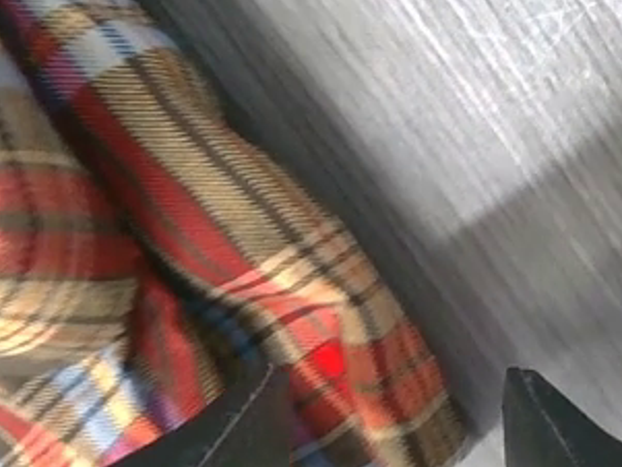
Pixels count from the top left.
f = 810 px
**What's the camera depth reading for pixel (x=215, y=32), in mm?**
It's about 170 millimetres away.

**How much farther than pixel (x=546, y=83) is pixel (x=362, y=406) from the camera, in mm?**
My estimate is 25 millimetres.

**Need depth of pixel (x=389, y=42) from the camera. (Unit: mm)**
Its depth is about 147 millimetres.

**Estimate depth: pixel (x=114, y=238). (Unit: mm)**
Roughly 153 millimetres from the viewpoint.

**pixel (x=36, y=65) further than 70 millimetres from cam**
Yes

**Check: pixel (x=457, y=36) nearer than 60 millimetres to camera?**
No

